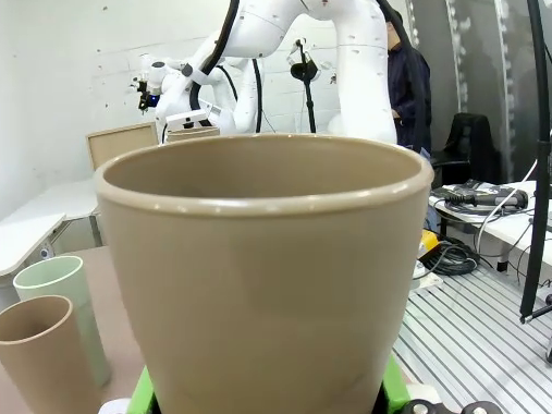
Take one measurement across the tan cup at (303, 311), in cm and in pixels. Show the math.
True size ≈ 5.6 cm
Opposite edges: (129, 317), (403, 308)
Size in pixels = √((403 − 129)² + (317 − 308)²) = 274 px
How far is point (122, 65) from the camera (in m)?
3.095
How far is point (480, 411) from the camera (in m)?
0.080
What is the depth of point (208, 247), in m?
0.059
